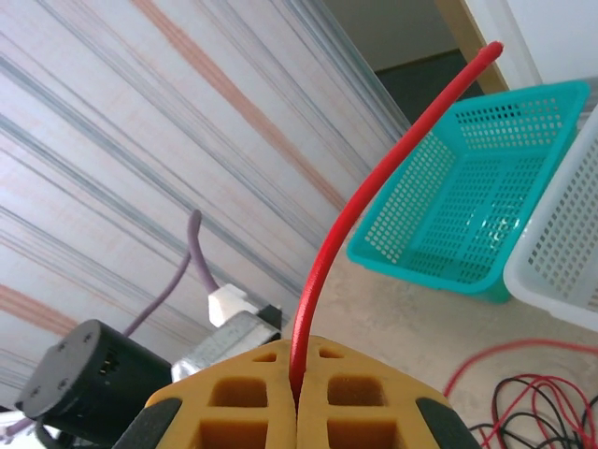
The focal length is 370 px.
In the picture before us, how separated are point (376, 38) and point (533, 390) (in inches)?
119.22

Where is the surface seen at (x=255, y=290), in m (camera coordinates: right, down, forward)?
(-0.091, 0.151, 0.817)

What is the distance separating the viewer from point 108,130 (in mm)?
631

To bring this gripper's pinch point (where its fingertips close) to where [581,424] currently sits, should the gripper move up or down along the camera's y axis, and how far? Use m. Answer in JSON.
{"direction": "down", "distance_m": 0.169}

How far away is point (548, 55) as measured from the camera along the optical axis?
2.063 feet

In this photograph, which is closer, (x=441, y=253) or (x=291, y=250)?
(x=441, y=253)

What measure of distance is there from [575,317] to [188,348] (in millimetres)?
666

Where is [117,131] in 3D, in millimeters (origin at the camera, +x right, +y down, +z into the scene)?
(-313, -158, 638)

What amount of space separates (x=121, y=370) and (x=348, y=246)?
463 mm

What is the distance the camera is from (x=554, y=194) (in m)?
0.43

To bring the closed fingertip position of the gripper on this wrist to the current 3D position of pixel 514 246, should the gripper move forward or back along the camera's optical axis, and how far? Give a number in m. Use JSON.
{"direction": "forward", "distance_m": 0.325}

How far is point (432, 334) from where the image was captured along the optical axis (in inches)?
21.33

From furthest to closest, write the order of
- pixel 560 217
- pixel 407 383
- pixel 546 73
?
1. pixel 546 73
2. pixel 560 217
3. pixel 407 383

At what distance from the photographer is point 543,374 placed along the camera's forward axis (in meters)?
0.42

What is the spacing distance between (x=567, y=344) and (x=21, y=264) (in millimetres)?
790

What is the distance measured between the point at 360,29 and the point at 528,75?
8.496 ft

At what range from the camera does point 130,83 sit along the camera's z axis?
25.04 inches

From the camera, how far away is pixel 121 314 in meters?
0.69

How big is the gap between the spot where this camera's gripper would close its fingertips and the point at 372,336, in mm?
558

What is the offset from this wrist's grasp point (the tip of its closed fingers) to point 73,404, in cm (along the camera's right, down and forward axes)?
(-11.5, 5.9, 9.3)

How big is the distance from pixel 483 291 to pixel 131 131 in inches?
23.85

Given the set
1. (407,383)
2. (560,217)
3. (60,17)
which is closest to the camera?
(407,383)

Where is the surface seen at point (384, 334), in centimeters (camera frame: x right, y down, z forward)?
(14.3, 18.3, 59.9)

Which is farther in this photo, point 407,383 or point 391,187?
point 391,187

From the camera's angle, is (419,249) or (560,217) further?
(419,249)

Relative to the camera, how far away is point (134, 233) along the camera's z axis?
2.223ft

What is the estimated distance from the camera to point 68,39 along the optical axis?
0.58 meters
